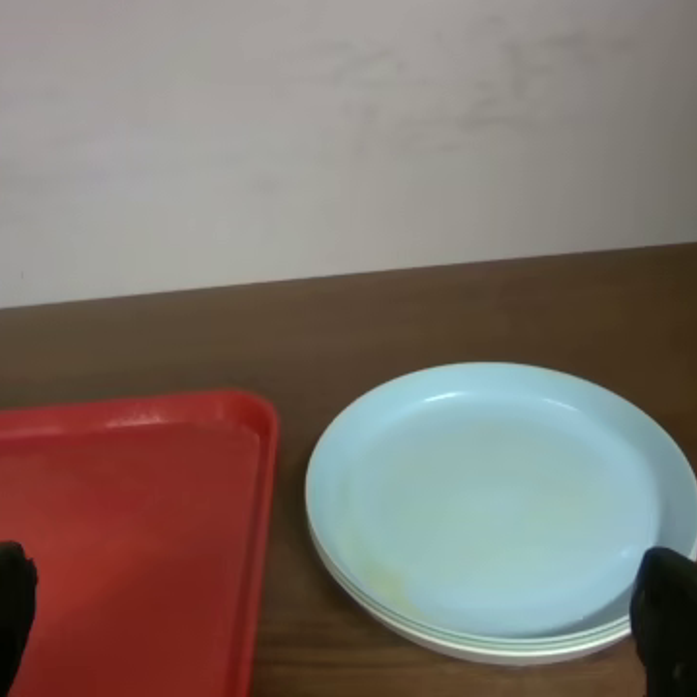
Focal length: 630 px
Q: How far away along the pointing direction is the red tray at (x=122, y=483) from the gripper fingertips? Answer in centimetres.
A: It's 23.9cm.
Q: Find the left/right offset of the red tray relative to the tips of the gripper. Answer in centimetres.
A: It comes to 12.7cm to the left.
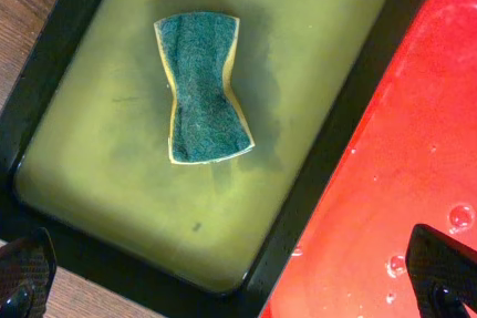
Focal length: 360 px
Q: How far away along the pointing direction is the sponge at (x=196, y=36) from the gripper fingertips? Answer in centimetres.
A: It's 14.5cm.
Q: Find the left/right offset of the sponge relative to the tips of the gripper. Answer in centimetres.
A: It comes to 2.2cm to the left.
